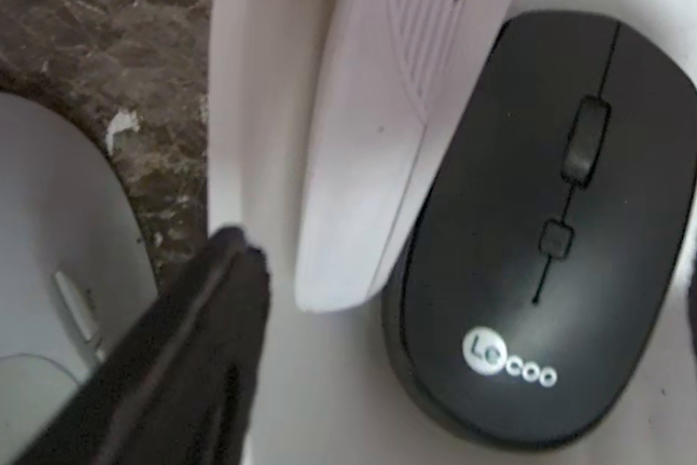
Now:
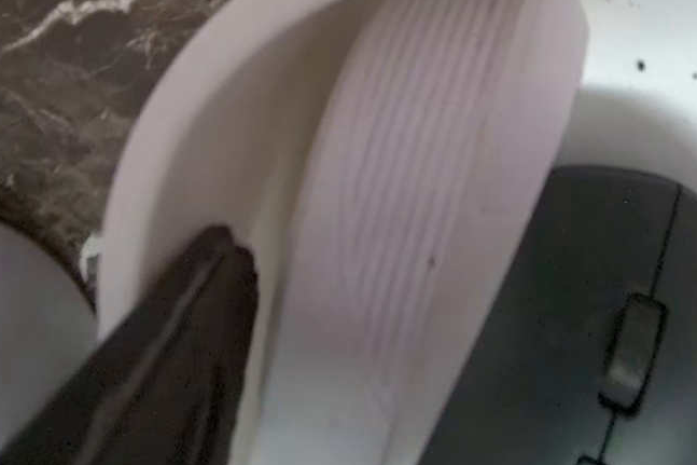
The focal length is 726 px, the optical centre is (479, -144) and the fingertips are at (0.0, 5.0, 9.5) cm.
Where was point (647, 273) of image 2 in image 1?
[596, 80]
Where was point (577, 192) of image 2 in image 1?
[538, 30]
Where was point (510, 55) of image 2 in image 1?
out of view
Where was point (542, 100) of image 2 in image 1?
out of view
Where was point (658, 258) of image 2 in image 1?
[605, 67]
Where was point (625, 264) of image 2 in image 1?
[577, 77]
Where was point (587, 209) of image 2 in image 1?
[546, 42]
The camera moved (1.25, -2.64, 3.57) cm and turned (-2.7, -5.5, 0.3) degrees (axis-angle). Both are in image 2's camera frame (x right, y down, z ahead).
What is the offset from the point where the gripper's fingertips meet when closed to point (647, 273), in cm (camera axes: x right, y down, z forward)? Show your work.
In image 1: (596, 80)
Lens distortion: small
Corrected for the turn = (596, 80) rotated by (2.7, 5.5, -0.3) degrees = (668, 46)
Shift in y = 46 - 273 = -227 px
Pixels from centre = 46 - (-144) = 190 px
Depth = (focal length × move down - pixels from centre × move ahead) / shift = (726 × (-2.64) - 190 × 3.57) / (-227) = (-1916.64 - 678.3) / (-227) = -2594.94 / (-227) = 11.4 cm
Right of the camera ≈ 2.7 cm
Down from the camera ≈ 6.1 cm
From the fingertips = (right, down, depth) - fingertips = (2.7, 6.1, 11.4) - (0.0, 5.0, 9.5) = (2.7, 1.1, 1.9) cm
Would the fingertips close on that exact spot? no
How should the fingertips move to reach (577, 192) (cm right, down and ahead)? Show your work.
In image 1: (538, 30)
Lens distortion: small
Corrected for the turn = (538, 30) rotated by (2.7, 5.5, -0.3) degrees = (609, -4)
Shift in y = -4 - 192 = -196 px
Pixels from centre = -4 - (-144) = 140 px
Depth = (focal length × move down - pixels from centre × move ahead) / shift = (726 × (-2.64) - 140 × 3.57) / (-196) = (-1916.64 - 499.8) / (-196) = -2416.44 / (-196) = 12.3 cm
Right of the camera ≈ 1.7 cm
Down from the camera ≈ 5.3 cm
From the fingertips = (right, down, depth) - fingertips = (1.7, 5.3, 12.3) - (0.0, 5.0, 9.5) = (1.7, 0.3, 2.8) cm
Would the fingertips close on that exact spot? no
